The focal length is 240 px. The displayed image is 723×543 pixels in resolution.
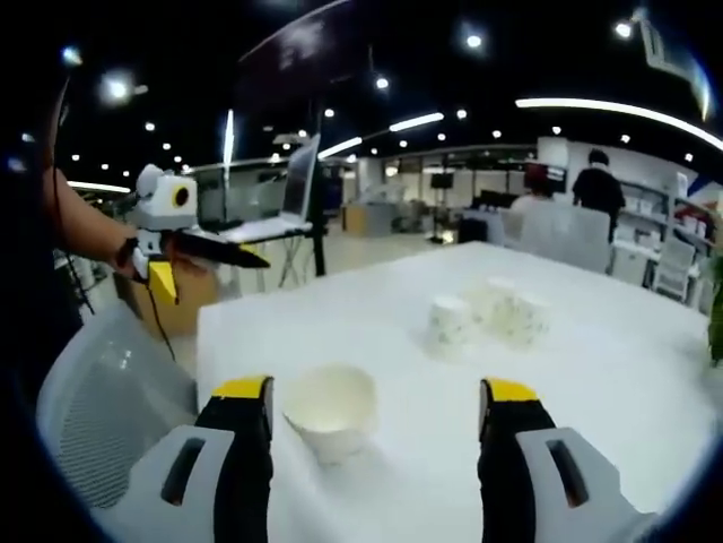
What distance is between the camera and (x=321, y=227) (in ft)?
2.51

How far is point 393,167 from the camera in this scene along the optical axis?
5.71 m

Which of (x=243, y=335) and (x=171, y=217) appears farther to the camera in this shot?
(x=243, y=335)

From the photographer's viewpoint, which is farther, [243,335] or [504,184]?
[504,184]

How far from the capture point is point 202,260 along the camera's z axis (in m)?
0.26

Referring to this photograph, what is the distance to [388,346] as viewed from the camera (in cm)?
36.3

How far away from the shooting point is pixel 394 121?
4.44 meters

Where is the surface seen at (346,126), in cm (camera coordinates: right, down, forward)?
(-59.6, -335.1, 463.1)

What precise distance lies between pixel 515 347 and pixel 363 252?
405.7 cm

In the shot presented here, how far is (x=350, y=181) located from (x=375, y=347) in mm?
6243

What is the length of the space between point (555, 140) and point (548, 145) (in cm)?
20.8

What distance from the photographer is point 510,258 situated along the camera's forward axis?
0.87 m

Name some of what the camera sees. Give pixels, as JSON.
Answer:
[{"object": "table", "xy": [588, 373]}, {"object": "grey mesh chair", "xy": [107, 396]}]

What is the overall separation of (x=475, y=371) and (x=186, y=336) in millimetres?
2171

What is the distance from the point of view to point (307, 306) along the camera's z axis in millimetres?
502

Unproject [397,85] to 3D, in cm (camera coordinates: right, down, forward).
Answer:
(38.6, -300.9, 291.6)

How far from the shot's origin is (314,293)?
0.57 metres

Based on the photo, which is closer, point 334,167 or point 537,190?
point 537,190
